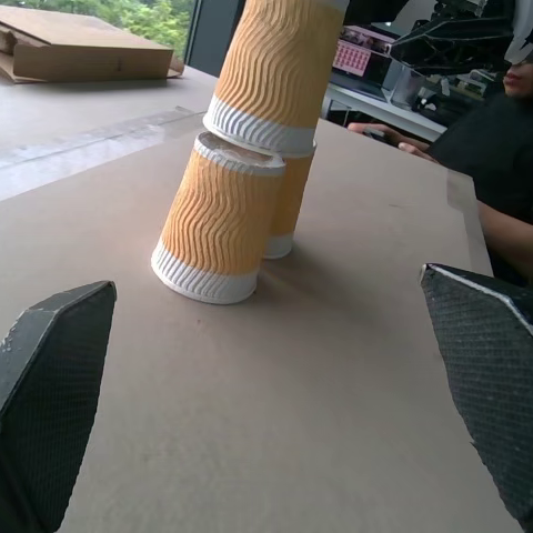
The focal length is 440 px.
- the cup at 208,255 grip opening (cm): 6
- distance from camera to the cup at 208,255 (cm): 25
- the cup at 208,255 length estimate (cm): 9
